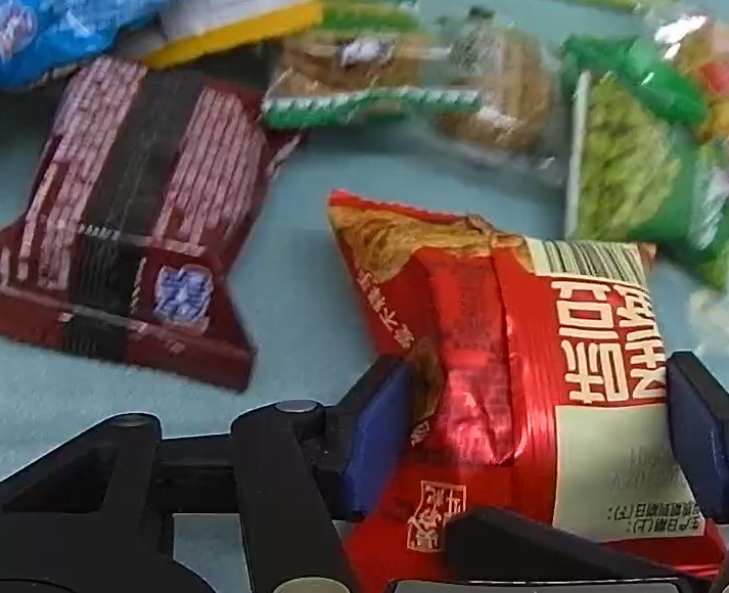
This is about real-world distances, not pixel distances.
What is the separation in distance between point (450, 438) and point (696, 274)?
15.2cm

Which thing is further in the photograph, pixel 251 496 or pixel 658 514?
pixel 658 514

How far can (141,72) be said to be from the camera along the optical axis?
184 mm

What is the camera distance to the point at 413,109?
0.215 metres

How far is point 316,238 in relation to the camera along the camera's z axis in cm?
20.8

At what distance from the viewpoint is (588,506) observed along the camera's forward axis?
12.9 cm

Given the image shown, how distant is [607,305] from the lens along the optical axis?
0.140 meters

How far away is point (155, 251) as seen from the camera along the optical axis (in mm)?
161

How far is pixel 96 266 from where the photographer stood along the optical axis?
161 millimetres

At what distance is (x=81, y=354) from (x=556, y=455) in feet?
0.355

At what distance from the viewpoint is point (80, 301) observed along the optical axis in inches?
6.40

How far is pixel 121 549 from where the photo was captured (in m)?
0.073

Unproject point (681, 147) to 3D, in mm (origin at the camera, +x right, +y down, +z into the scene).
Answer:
(102, -48, 227)

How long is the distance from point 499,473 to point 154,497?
0.064 m

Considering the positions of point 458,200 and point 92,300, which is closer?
point 92,300

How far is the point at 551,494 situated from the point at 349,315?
84mm

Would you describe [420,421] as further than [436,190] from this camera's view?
No

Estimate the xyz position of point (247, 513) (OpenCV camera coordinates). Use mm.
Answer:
(-13, 24, 80)

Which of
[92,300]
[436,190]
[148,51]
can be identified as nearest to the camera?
[92,300]

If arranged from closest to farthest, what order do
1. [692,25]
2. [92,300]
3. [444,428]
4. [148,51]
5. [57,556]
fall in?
[57,556]
[444,428]
[92,300]
[148,51]
[692,25]

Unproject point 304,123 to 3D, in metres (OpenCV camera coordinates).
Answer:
(-0.017, -0.046, 0.200)

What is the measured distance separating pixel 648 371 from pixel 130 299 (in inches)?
4.29

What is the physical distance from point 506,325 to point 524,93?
118 mm
